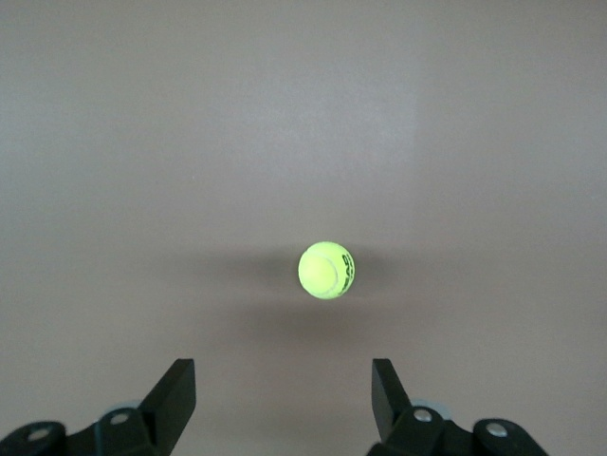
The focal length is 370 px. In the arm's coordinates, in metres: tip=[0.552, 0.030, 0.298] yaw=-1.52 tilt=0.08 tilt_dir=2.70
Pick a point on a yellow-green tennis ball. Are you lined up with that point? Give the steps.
Yellow-green tennis ball: at (325, 265)
Spot straight below the gripper: (306, 249)
Gap right in the image ≈ 0.022 m
Gap up in the image ≈ -0.013 m
Image right, in the arm's axes = (cos(yaw), sin(yaw)) = (cos(-1.52), sin(-1.52)) = (0.051, -0.999)
Image up, in the arm's axes = (-sin(yaw), cos(yaw)) = (0.999, 0.051)
Move = gap right * image right + gap up * image up = 0.022 * (0.051, -0.999) + (-0.013) * (0.999, 0.051) = (-0.012, -0.023) m
Goal = tip + move = (0.552, 0.030) + (-0.012, -0.023) = (0.540, 0.007) m
Length of the move = sqrt((-0.012)^2 + (-0.023)^2) = 0.026 m
Lined up (within 0.02 m)? 0.026 >= 0.02, so no
